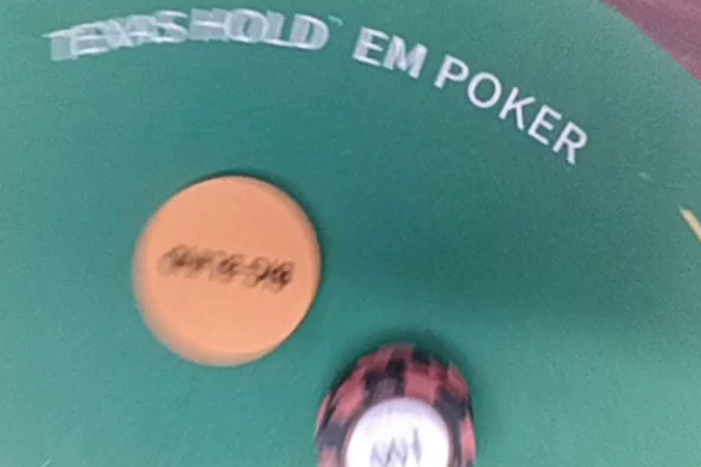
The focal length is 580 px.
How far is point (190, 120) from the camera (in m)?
0.154
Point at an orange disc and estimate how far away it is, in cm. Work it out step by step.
Pixel: (229, 254)
Endpoints: (159, 337), (294, 202)
Apparent size = sqrt((294 - 159)^2 + (337 - 202)^2) = 191 px
True size ≈ 5.2 cm
Distance = focal length * true size / apparent size = 580 * 5.2 / 191 = 15.8 cm
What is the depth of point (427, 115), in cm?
15.4
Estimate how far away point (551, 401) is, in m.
0.153
